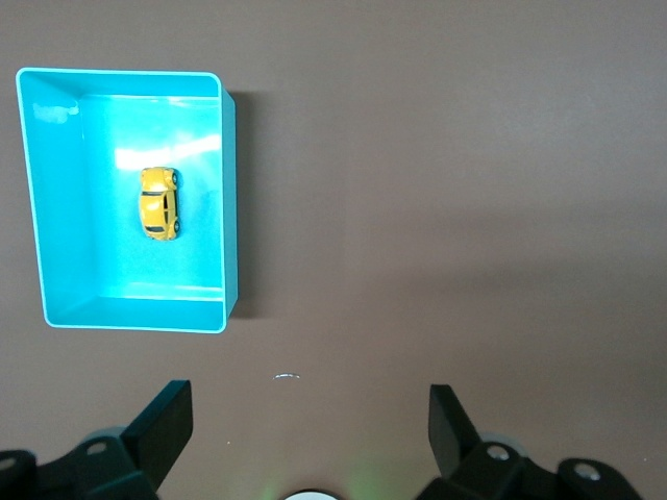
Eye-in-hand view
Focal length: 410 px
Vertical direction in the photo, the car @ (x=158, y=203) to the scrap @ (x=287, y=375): down.
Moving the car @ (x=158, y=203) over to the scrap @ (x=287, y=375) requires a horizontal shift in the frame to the right.
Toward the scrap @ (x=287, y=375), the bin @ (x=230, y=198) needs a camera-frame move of 7 cm to the right, 27 cm down and 10 cm forward.
